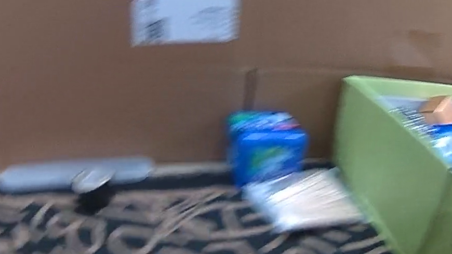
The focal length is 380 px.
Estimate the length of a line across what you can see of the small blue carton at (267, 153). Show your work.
Real size ≈ 6.2 cm
Edges: (267, 111), (268, 180)
Size in pixels = √((268 − 267)² + (180 − 111)²) = 69 px
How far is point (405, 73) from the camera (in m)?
0.376
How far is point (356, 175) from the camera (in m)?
0.342
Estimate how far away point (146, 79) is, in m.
0.308
